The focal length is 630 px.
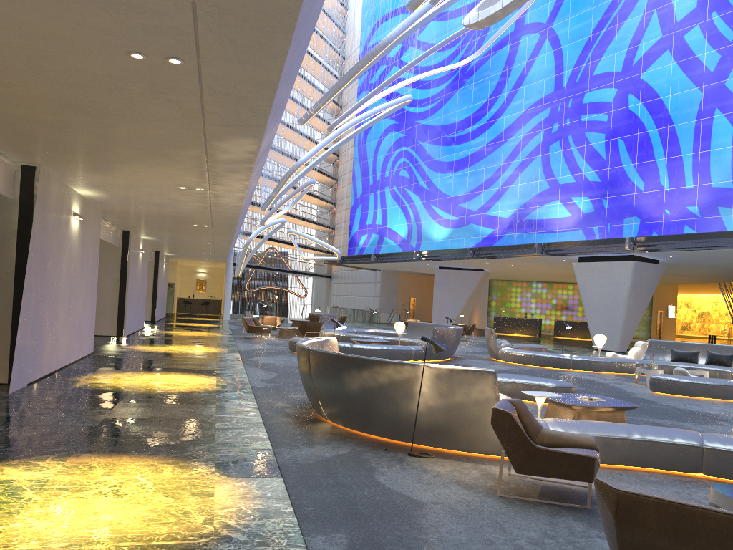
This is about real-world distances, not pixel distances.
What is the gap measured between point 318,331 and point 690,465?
1706 cm

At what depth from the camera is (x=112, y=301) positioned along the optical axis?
20.4 meters

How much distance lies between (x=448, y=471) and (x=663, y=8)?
26647 millimetres

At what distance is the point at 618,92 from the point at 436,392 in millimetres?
25382

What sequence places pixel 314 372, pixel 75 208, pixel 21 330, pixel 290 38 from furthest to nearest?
pixel 75 208 → pixel 21 330 → pixel 314 372 → pixel 290 38

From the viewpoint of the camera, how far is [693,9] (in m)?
25.0

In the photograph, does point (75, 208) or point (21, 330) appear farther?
point (75, 208)

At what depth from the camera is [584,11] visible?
2971 centimetres

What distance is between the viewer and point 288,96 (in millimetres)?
7613

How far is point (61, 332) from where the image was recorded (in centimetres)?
1199

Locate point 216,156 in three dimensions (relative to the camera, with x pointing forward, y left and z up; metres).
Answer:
(8.54, 2.02, 1.89)

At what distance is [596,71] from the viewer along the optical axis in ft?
94.8

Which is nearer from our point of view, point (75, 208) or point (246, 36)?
point (246, 36)

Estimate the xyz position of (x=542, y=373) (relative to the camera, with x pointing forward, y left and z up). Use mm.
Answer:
(16537, -4599, -2000)

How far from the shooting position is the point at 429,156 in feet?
131

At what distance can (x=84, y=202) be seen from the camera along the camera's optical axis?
521 inches

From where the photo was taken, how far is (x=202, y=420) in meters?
8.05

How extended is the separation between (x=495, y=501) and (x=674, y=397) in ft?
31.1

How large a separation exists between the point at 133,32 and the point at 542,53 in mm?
31105

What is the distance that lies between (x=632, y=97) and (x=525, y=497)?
25950 millimetres

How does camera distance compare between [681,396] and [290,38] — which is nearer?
[290,38]

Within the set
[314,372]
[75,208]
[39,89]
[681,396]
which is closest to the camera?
[39,89]

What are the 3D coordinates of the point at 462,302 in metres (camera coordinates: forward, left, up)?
(40.60, -6.16, -0.38)
